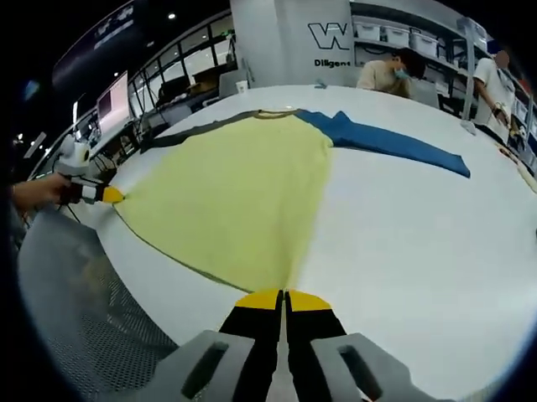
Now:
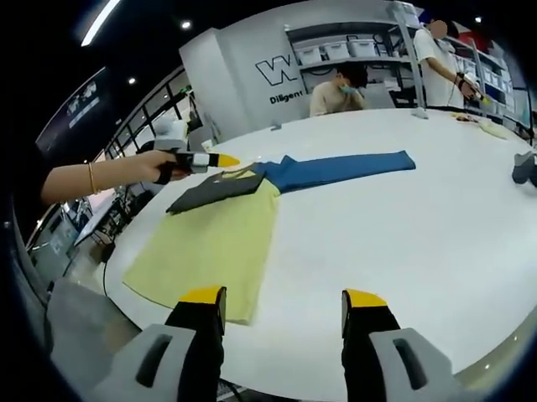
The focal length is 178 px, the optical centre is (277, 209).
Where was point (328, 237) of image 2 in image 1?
[391, 218]
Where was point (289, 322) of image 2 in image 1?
hidden
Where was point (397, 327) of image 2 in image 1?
on the gripper
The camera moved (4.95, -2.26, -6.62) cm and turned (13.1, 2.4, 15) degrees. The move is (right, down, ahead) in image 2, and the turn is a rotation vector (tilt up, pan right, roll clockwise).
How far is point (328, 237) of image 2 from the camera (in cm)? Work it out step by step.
Same point in image 1: (391, 218)
Lens distortion: too large to triangulate
Depth by eye ≈ 23.0 cm
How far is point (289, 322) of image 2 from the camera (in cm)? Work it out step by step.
Same point in image 1: hidden, so can't triangulate
Depth by eye ≈ 15.4 cm
